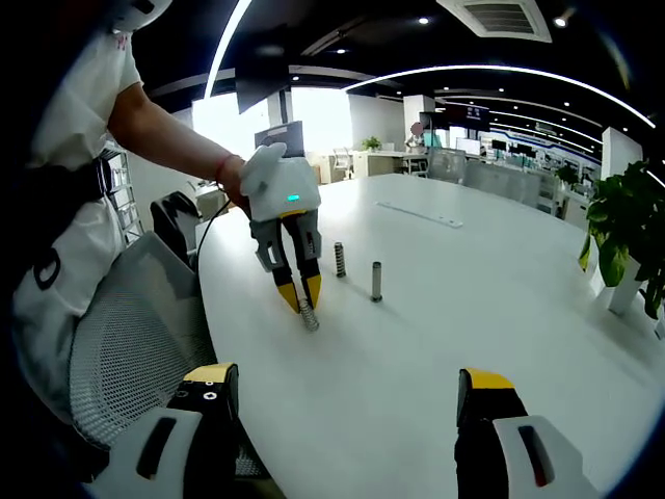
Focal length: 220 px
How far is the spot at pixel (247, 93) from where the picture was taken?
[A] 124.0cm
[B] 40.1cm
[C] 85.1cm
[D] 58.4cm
[C] 85.1cm
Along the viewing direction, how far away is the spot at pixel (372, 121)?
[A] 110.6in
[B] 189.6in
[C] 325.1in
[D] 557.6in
[B] 189.6in
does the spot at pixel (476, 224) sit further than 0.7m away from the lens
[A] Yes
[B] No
[B] No
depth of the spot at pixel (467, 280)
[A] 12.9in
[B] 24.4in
[A] 12.9in
